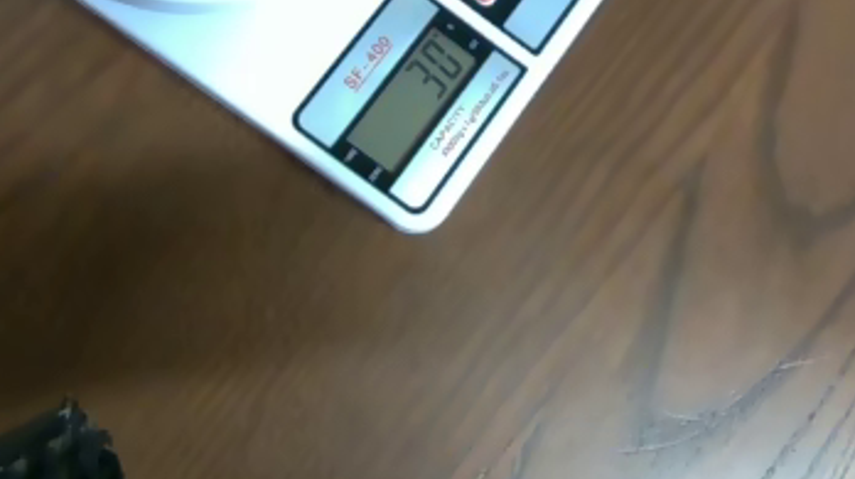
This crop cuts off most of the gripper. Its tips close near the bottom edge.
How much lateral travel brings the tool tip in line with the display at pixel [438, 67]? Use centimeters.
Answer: I'd say 2.1 centimeters to the left.
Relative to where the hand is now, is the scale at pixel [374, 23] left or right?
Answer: Left, as far as I can tell.
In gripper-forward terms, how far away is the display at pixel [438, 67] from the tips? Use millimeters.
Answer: About 201 millimeters.
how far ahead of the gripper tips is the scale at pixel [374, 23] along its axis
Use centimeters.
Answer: I'd say 20.5 centimeters.
